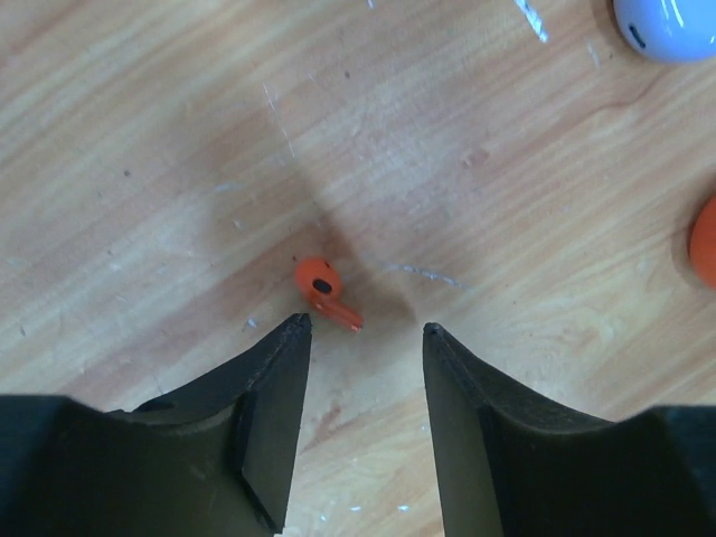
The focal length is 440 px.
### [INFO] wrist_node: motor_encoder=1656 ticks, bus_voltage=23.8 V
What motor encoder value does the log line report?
The log line reports a motor encoder value of 1656 ticks.

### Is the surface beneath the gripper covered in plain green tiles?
No, the surface is light brown and has a wood grain pattern.

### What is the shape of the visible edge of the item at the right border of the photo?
Curved and rounded

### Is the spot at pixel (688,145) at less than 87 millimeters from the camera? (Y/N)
N

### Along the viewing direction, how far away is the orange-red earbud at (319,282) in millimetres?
147

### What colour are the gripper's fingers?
The gripper's fingers are black.

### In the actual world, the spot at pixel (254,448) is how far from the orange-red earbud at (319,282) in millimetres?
72

